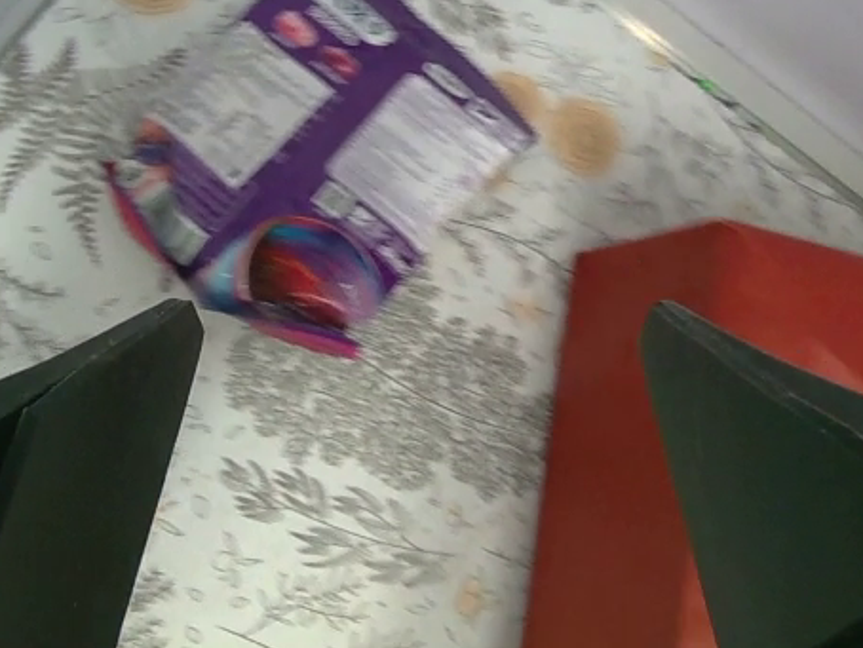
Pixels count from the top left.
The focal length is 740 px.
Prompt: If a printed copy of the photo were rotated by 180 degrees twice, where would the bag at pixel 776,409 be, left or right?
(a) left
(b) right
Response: b

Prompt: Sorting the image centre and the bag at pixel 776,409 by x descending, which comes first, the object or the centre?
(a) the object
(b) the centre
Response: a

